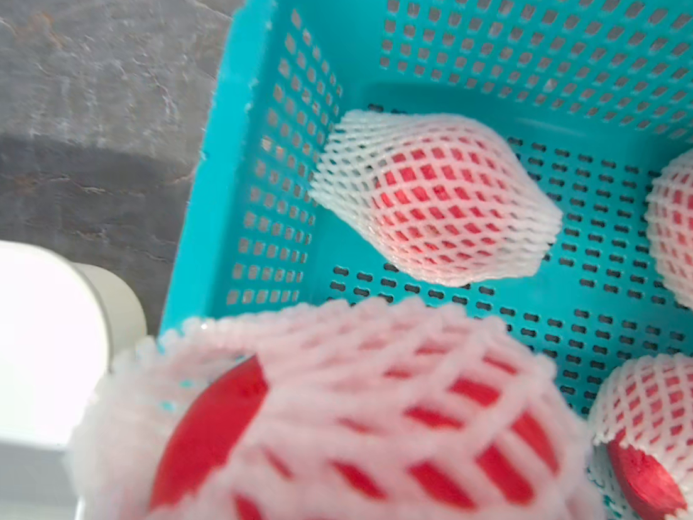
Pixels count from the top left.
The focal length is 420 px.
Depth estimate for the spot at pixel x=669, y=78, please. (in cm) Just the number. 20.8
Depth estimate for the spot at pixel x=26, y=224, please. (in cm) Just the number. 27.1
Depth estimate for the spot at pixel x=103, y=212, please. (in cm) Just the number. 27.0
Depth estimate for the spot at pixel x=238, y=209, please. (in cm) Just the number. 16.5
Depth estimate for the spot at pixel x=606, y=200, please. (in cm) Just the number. 25.9
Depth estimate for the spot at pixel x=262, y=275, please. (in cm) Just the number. 19.8
